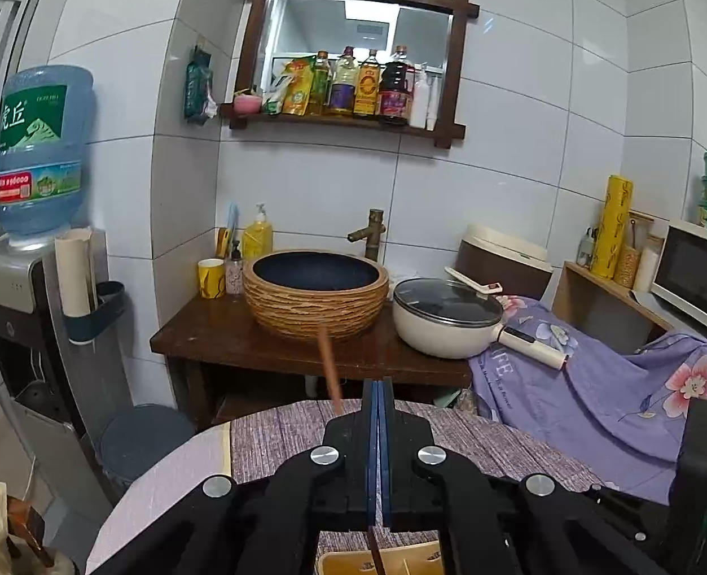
the spot at (153,346) camera range: 0.747 metres
viewer distance to the spot at (213,401): 0.877 metres
line length the spot at (409,88) to the spot at (387,354): 0.746 metres
d(the spot at (213,401), the spot at (96,351)): 0.362 metres
the spot at (120,382) observed depth: 0.831 metres
d(the spot at (471,69), the spot at (153,346)): 1.243 metres
measured depth of the spot at (96,351): 0.708 metres
farther from viewpoint the spot at (471,69) vs the spot at (387,354): the spot at (471,69)
